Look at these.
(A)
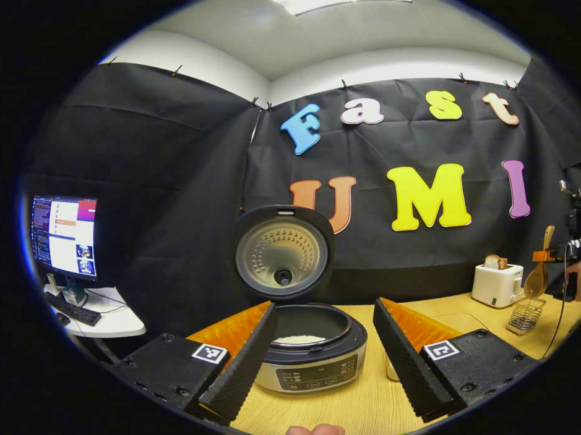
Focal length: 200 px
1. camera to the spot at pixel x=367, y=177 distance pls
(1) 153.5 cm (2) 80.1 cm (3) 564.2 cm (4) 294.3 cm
(2) 80.1 cm
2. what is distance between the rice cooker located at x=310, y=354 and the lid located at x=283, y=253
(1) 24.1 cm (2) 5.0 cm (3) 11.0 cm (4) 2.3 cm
(1) 24.1 cm
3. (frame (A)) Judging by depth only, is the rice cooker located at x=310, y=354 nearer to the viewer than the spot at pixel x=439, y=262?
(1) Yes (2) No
(1) Yes
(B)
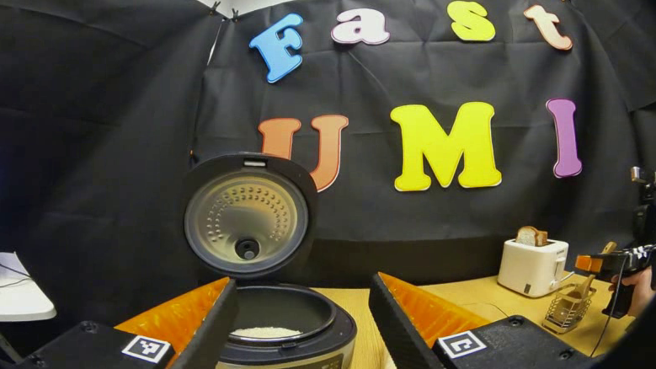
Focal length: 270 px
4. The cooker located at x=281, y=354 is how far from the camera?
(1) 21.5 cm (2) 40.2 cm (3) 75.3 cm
(1) 21.5 cm
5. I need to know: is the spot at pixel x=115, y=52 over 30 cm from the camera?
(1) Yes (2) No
(1) Yes
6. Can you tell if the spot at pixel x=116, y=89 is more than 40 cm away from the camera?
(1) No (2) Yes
(2) Yes
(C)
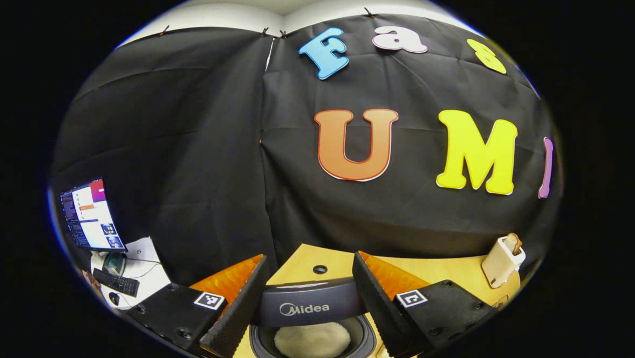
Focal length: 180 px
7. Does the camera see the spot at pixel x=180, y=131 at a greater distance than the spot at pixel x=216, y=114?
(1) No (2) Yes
(1) No
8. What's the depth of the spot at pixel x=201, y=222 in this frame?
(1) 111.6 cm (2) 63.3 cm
(2) 63.3 cm
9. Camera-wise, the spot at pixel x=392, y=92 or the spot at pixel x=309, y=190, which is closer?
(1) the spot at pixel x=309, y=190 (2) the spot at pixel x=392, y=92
(2) the spot at pixel x=392, y=92
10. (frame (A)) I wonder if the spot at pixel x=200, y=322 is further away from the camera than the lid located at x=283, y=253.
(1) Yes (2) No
(1) Yes
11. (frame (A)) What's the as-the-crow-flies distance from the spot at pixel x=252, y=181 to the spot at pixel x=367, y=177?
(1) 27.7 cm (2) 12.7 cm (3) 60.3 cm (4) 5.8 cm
(3) 60.3 cm
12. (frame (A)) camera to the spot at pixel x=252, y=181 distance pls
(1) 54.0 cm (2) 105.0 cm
(2) 105.0 cm
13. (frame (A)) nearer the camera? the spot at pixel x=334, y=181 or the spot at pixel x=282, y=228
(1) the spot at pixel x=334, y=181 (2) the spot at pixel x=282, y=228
(2) the spot at pixel x=282, y=228
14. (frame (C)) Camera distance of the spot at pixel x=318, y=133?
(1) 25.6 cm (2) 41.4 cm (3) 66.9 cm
(3) 66.9 cm
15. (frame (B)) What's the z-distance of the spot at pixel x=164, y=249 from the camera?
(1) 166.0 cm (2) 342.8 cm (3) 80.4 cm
(3) 80.4 cm
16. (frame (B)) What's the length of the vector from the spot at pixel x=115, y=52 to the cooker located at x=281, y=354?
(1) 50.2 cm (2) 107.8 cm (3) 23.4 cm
(2) 107.8 cm
